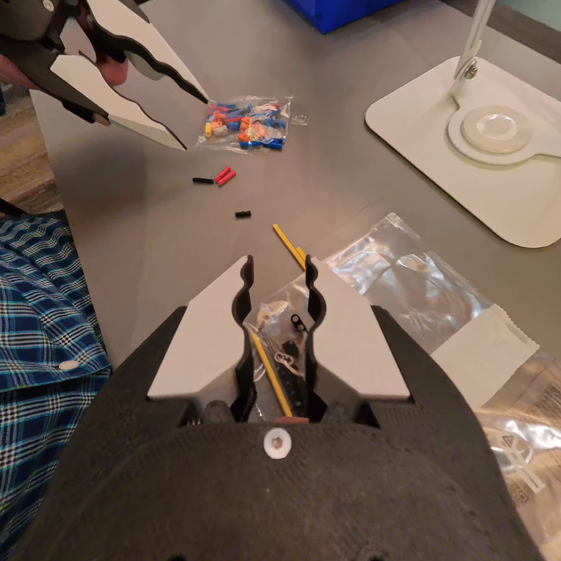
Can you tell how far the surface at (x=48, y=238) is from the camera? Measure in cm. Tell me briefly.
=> 26.6 centimeters, roughly.
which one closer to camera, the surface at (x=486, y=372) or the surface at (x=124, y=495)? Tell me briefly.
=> The surface at (x=124, y=495) is nearer.
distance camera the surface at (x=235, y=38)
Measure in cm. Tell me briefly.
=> The surface at (x=235, y=38) sits about 35.5 centimeters away.
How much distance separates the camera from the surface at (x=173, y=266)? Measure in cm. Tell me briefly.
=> 23.5 centimeters.
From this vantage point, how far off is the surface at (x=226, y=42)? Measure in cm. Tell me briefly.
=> 35.4 centimeters or so.
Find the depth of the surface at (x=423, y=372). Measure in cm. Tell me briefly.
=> Looks like 6.8 centimeters.
